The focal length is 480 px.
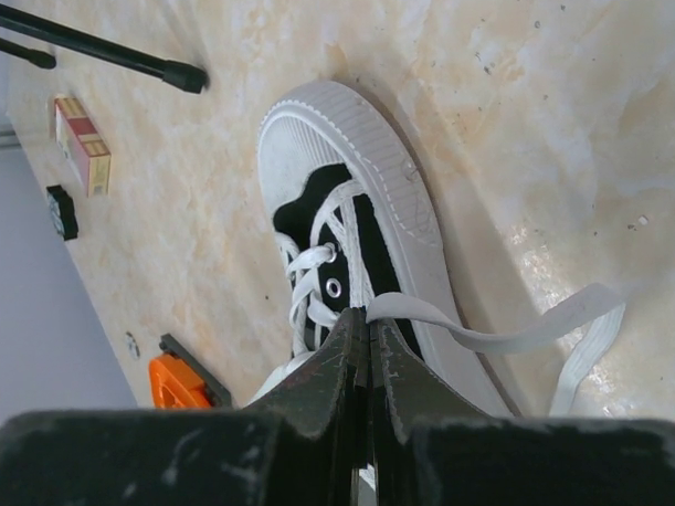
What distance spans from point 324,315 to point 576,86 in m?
0.139

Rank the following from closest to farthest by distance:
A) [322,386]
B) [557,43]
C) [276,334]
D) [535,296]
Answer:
1. [322,386]
2. [557,43]
3. [535,296]
4. [276,334]

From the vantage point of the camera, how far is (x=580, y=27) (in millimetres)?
155

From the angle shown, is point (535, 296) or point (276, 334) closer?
point (535, 296)

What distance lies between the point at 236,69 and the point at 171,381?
33.8 centimetres

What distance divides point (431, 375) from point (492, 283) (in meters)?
0.131

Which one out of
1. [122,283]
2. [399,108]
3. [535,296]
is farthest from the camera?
[122,283]

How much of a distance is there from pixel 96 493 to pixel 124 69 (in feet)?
1.571

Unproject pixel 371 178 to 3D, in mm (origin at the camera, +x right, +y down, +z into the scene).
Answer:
(15, -32, 203)

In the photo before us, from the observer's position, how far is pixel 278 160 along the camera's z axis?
0.785 feet

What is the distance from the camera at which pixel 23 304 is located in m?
0.779

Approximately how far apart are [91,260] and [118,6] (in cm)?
40.4

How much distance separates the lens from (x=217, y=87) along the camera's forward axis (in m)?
0.336

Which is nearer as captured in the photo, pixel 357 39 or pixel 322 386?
pixel 322 386

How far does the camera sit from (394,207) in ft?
0.669

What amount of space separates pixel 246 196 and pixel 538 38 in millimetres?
230

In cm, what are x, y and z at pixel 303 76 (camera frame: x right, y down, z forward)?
(-1.8, -9.8, 26.8)

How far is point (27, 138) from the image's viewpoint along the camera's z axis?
0.777 metres

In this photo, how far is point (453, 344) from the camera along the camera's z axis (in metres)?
0.205

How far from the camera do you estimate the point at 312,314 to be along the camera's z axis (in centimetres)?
22.6

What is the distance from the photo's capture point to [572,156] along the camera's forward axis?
0.556 feet

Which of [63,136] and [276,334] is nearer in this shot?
[276,334]

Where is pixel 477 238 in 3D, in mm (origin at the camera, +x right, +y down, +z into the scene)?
(64, -7, 211)
